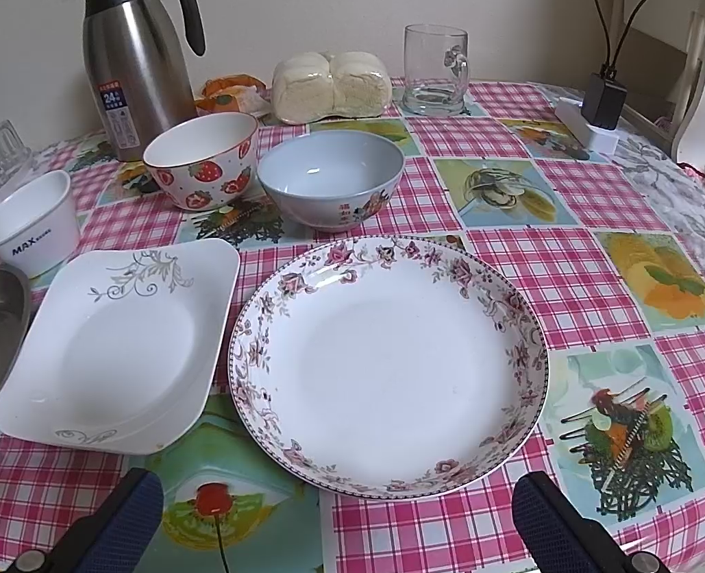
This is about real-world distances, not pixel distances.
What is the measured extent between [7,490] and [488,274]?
0.347 metres

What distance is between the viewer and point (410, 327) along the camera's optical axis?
0.861ft

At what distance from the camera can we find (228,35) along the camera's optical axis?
563 millimetres

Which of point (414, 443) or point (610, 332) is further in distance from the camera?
point (610, 332)

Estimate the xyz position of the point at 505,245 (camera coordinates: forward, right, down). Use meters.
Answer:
(0.325, 0.123, -0.036)

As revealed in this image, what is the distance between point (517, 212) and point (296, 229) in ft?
0.645

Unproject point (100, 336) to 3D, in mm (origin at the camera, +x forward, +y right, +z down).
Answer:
(266, -183, 31)

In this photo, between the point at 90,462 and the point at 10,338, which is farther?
the point at 10,338

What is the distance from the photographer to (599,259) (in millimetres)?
314

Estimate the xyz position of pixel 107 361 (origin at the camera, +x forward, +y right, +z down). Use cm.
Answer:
(24.9, -16.8, 4.7)

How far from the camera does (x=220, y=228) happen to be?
13.93 inches

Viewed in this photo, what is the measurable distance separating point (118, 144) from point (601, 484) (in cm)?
60.1

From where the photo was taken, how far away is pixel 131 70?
0.402 meters

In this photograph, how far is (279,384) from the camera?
0.764ft

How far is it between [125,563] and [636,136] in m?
0.737

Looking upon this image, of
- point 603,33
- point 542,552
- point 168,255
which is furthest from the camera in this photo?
point 603,33

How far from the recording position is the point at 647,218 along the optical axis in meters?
0.361

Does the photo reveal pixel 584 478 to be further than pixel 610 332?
No

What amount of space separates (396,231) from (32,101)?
0.710 meters

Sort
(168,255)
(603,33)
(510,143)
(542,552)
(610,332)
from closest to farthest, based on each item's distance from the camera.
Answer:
1. (542,552)
2. (610,332)
3. (168,255)
4. (510,143)
5. (603,33)

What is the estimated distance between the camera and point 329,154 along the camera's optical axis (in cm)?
36.0

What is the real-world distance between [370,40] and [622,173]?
16.86 inches

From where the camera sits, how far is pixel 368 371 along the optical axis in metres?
0.240
